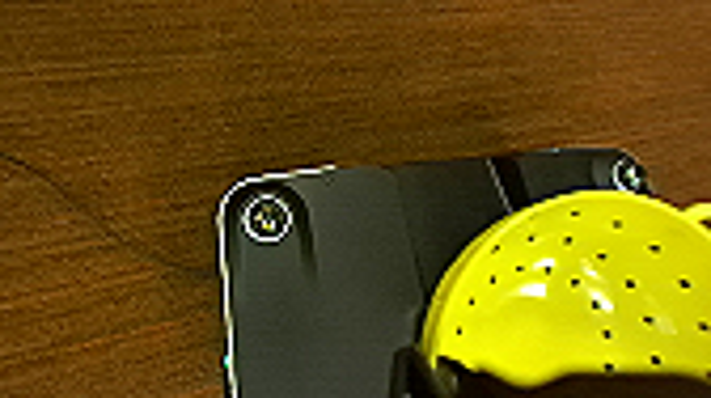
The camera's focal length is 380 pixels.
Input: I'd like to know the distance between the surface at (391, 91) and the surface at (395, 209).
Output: 42.6 cm.
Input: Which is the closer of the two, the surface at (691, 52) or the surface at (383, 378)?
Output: The surface at (383, 378).
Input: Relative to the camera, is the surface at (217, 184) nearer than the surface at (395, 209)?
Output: Nope.
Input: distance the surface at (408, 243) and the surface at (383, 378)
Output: 16.1 cm.
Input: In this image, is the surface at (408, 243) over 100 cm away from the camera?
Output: Nope.
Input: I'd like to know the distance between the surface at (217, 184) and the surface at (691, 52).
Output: 121.8 cm.
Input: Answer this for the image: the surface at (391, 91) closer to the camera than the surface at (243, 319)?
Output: Nope.
